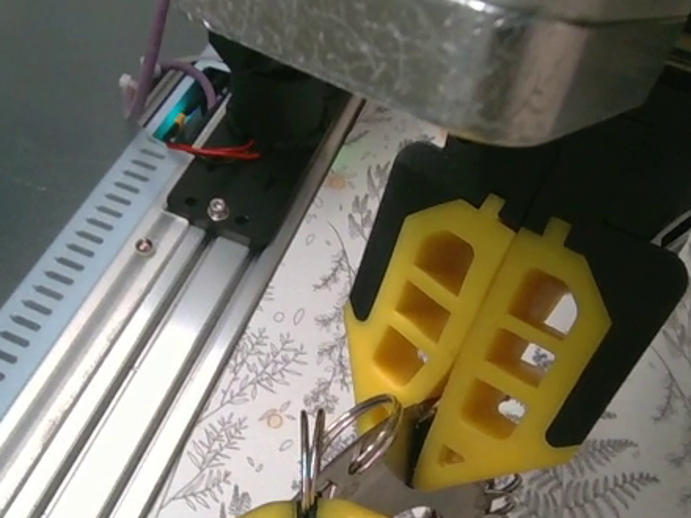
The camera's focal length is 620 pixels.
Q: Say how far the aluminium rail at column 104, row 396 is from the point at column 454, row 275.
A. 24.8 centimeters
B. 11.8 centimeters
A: A.
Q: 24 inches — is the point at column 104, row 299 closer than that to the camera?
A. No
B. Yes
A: B.
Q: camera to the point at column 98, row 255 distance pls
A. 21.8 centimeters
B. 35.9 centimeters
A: B.
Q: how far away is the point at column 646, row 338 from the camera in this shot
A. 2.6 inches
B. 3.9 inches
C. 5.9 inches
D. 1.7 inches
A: B.
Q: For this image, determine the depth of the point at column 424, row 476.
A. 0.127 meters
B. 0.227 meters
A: A.
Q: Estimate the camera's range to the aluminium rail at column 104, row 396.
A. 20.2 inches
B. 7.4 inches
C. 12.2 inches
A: C.
